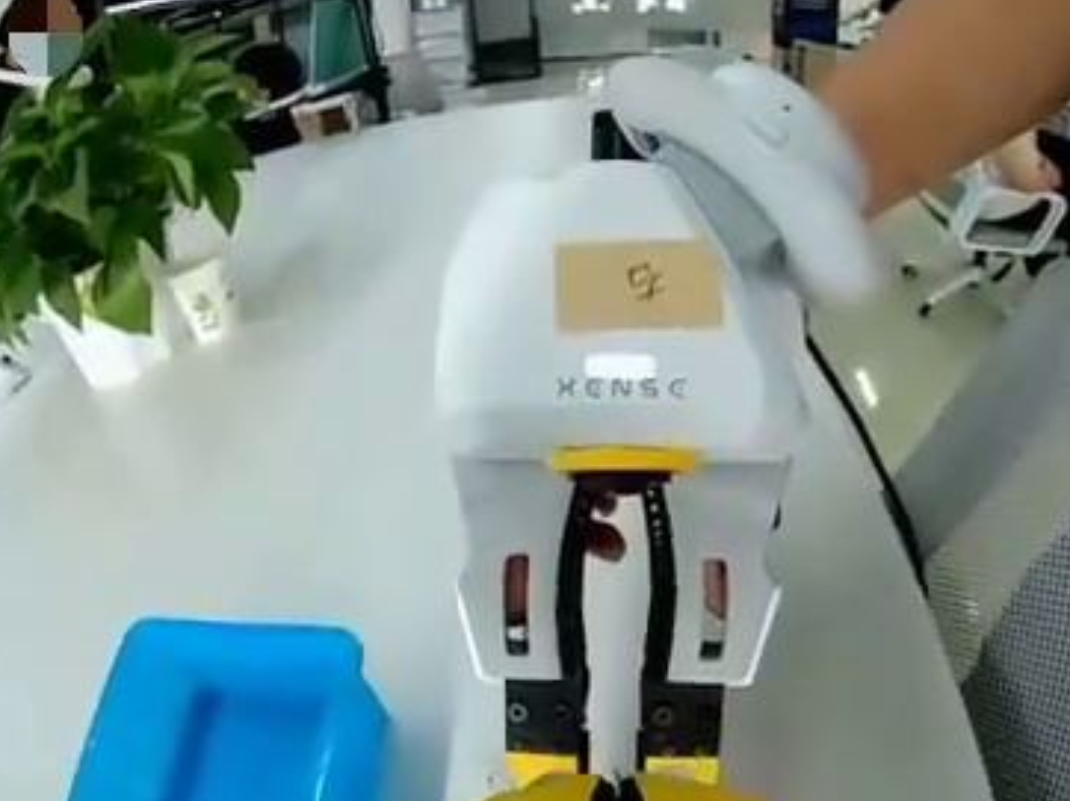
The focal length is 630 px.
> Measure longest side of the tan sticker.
0.9 in
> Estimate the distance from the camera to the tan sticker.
3.4 in
